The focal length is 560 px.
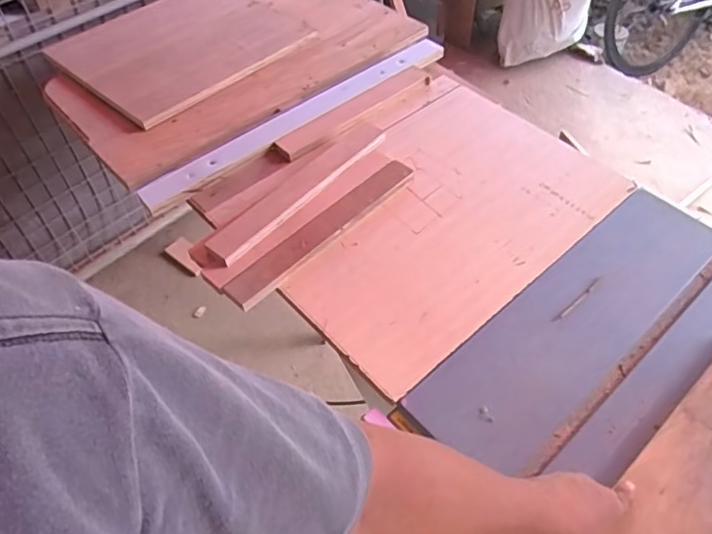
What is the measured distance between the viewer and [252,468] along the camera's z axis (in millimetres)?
254

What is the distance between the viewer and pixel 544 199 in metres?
0.85

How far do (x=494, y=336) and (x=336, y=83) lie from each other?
56.4 cm

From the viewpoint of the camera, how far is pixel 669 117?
6.652 feet

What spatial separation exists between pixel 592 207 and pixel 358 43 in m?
0.57

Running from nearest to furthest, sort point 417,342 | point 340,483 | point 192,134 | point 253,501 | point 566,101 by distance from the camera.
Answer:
point 253,501 → point 340,483 → point 417,342 → point 192,134 → point 566,101

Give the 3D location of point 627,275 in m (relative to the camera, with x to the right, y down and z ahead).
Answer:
(0.377, 0.011, 0.766)

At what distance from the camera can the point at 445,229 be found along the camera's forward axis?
2.756ft

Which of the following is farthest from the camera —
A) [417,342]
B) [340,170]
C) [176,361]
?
[340,170]

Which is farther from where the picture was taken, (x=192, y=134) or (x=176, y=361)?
(x=192, y=134)

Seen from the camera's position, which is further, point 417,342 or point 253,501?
point 417,342

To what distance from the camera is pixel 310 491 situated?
0.28 m

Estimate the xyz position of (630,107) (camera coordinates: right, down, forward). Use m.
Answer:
(1.046, -0.607, 2.086)

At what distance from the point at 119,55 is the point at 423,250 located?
719 millimetres

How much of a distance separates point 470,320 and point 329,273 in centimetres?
20.5

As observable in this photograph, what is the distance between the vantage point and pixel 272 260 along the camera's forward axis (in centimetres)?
78.5

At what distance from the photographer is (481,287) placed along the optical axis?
77.1cm

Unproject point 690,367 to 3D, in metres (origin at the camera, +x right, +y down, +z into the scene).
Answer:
(0.411, 0.124, 0.680)

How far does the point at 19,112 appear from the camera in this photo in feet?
3.94

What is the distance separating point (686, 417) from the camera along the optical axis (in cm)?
62.1

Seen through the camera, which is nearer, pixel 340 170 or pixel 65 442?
pixel 65 442

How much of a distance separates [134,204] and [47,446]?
150.1 centimetres

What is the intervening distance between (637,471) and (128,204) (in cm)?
137.8
